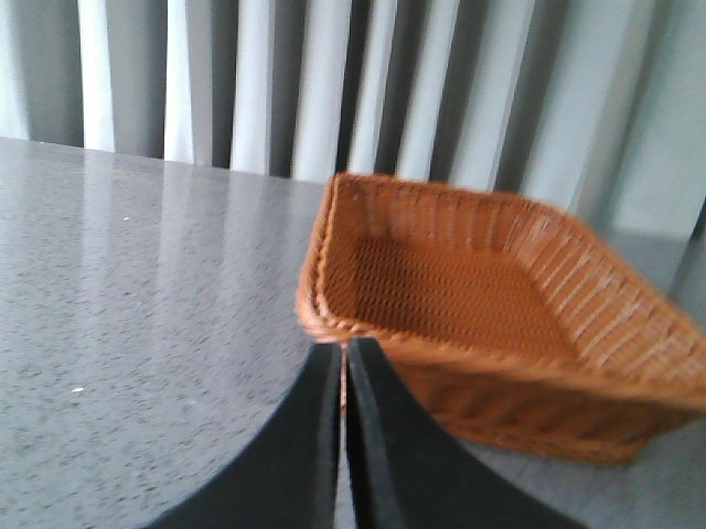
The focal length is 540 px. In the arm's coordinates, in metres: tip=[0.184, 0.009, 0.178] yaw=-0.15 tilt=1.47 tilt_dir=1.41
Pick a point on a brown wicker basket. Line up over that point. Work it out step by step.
Brown wicker basket: pixel (617, 320)
Going straight down, the gripper lands: below the picture
Gap right in the picture ≈ 0.210 m
Gap up in the picture ≈ 0.231 m
Picture right, in the arm's axes = (cos(yaw), sin(yaw)) = (cos(-0.15), sin(-0.15)) = (0.989, -0.149)
Picture up, in the arm's axes = (-sin(yaw), cos(yaw)) = (0.149, 0.989)
Move = gap right * picture right + gap up * picture up = 0.210 * (0.989, -0.149) + 0.231 * (0.149, 0.989) = (0.242, 0.197) m
Goal = tip + move = (0.184, 0.009) + (0.242, 0.197) = (0.426, 0.206) m
Length of the move = sqrt(0.242^2 + 0.197^2) = 0.312 m
Lined up already (within 0.02 m)? 0.312 >= 0.02, so no
